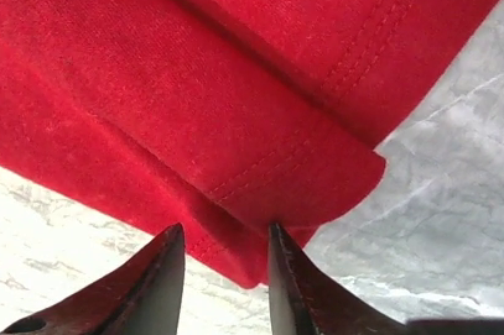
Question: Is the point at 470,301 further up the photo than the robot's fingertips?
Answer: no

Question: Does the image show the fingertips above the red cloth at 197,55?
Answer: no

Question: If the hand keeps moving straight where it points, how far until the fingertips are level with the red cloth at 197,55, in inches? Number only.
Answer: 0.9

